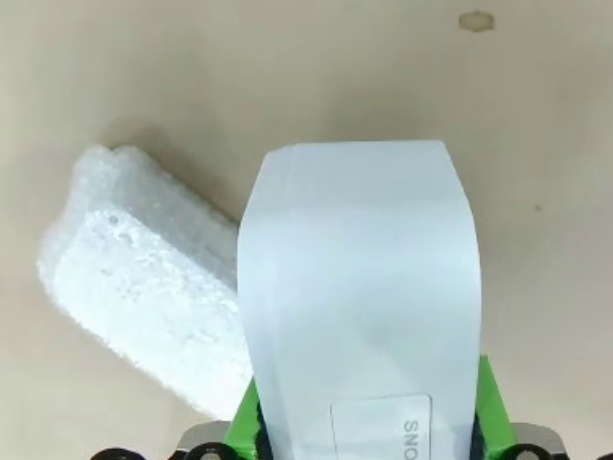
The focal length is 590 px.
- I'd like the distance from the camera to the spot at pixel <579, 101>. (Unit: meters)
- Around 0.258 m.
- I'd like the distance from the camera to the spot at pixel <39, 150>. (Unit: meters)
- Around 0.302 m.
- I'd like the distance from the camera to the spot at pixel <607, 38>. (Unit: meters)
- Around 0.243 m.
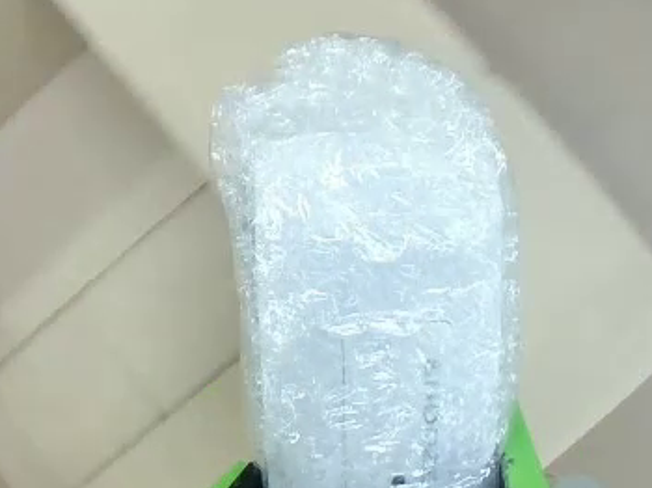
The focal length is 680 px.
- I'd like the distance from the camera to the spot at pixel <379, 364>. (Unit: meters)
- Around 0.119 m.
- I'd like the distance from the camera to the spot at pixel <84, 319>. (Unit: meters)
- Around 0.390 m.
- I'd like the distance from the camera to the spot at pixel <462, 306>. (Unit: meters)
- Around 0.118 m.
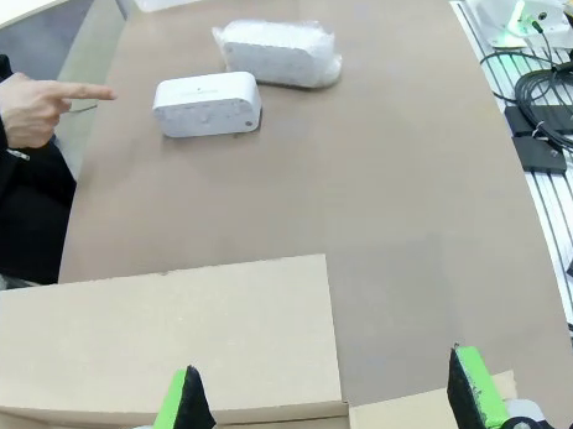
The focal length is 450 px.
- I'd like the distance from the camera to the spot at pixel <285, 97>. (Unit: meters)
- Around 0.617 m.
- I'd like the distance from the camera to the spot at pixel <308, 240>. (Unit: meters)
- Around 0.502 m.
- I'd like the distance from the camera to the spot at pixel <104, 155>. (Unit: meters)
- Around 0.618 m.
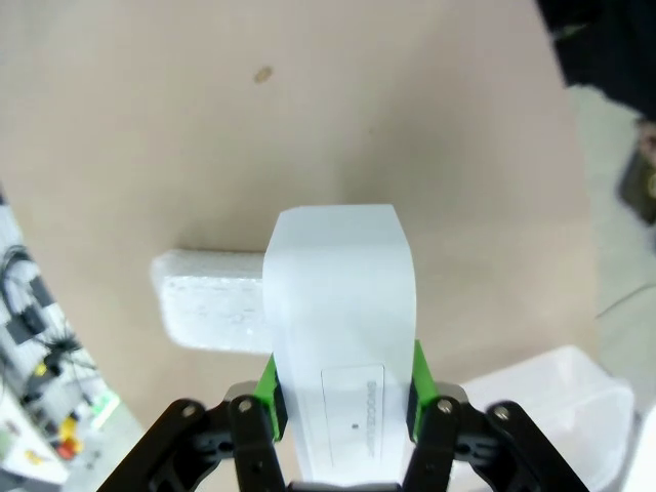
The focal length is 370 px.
- I'd like the distance from the camera to the spot at pixel <38, 434>. (Unit: meters)
- Around 0.647 m.
- I'd like the distance from the camera to the spot at pixel <451, 279>. (Unit: meters)
- Around 0.326 m.
- I'd like the distance from the camera to the spot at pixel <328, 444>. (Unit: meters)
- Around 0.125 m.
